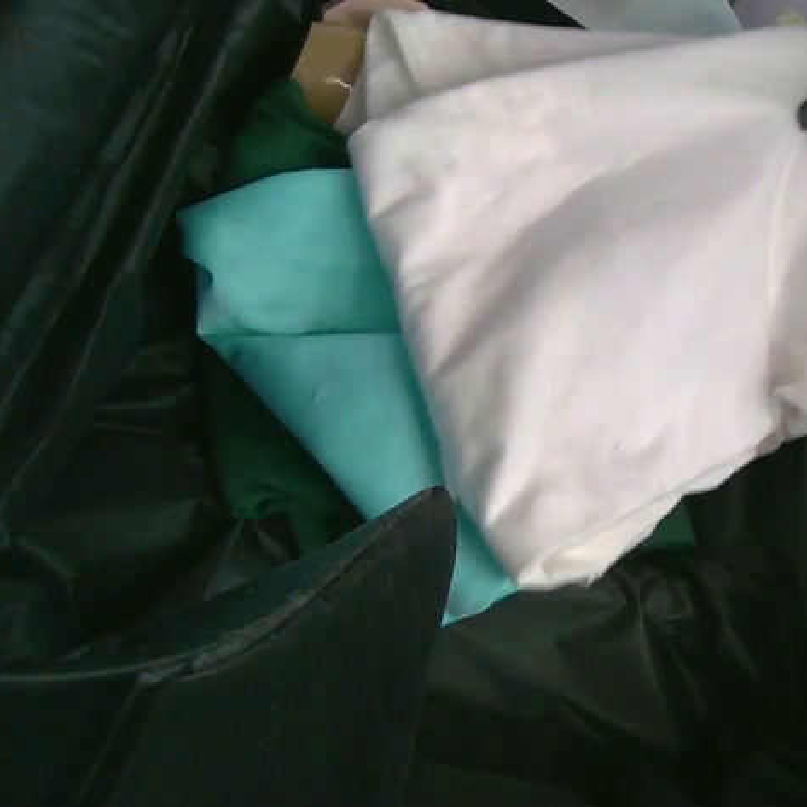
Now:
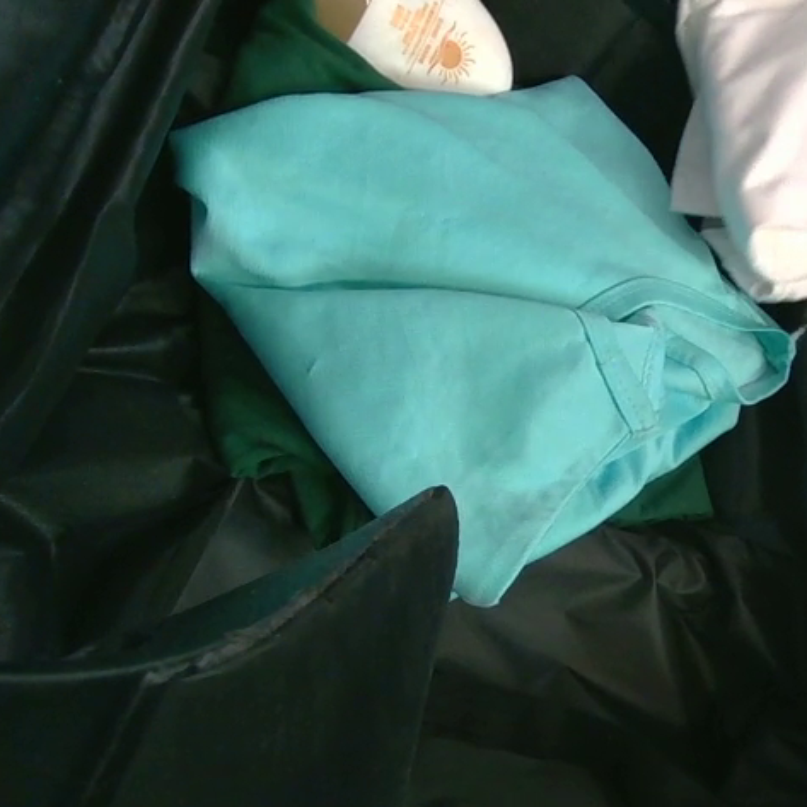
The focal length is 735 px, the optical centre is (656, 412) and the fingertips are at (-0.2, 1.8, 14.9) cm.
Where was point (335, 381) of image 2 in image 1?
[336, 406]
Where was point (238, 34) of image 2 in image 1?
[234, 125]
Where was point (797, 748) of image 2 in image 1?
[786, 762]
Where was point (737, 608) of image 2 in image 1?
[724, 631]
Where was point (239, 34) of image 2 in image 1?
[235, 125]
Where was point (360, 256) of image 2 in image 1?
[351, 308]
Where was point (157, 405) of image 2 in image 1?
[164, 456]
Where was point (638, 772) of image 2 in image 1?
[629, 789]
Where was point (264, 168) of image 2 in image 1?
[262, 239]
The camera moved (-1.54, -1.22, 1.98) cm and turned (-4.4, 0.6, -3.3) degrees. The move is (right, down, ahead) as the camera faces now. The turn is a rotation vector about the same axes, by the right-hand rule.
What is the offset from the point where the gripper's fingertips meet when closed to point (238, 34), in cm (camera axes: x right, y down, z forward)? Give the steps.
Match in image 1: (234, 125)
Lens distortion: small
Corrected for the turn = (234, 125) rotated by (4.4, -0.6, 3.3) degrees = (228, 30)
Shift in x = 228 - 238 = -10 px
Pixels from centre = 228 - 656 = -428 px
Depth = (focal length · move right - pixels from centre · move ahead) / shift = (735 · (-1.54) - (-428) · 1.98) / (-10) = (-1131.9 - (-847.44)) / (-10) = -284.46 / (-10) = 28.4 cm
Right of the camera ≈ -16.4 cm
Down from the camera ≈ -14.8 cm
From the fingertips = (right, down, depth) - fingertips = (-16.4, -14.8, 28.4) - (-0.2, 1.8, 14.9) = (-16.2, -16.6, 13.5) cm
Would the fingertips close on that exact spot? no
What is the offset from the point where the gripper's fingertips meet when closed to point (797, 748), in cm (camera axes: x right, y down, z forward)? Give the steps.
Match in image 1: (786, 762)
Lens distortion: small
Corrected for the turn = (786, 762) rotated by (4.4, -0.6, 3.3) degrees = (756, 701)
Shift in y = 701 - 748 = -47 px
Pixels from centre = 701 - 412 = 289 px
Depth = (focal length · move down - pixels from centre · move ahead) / shift = (735 · (-1.22) - 289 · 1.98) / (-47) = (-896.7 - 572.22) / (-47) = -1468.92 / (-47) = 31.3 cm
Right of the camera = (x - centre x) · depth / focal length = (797 - 656) · 31.3 / 735 = 6.0 cm
Down from the camera = (y - centre y) · depth / focal length = (748 - 412) · 31.3 / 735 = 14.3 cm
From the fingertips = (right, down, depth) - fingertips = (6.0, 14.3, 31.3) - (-0.2, 1.8, 14.9) = (6.2, 12.5, 16.4) cm
Would the fingertips close on that exact spot? no
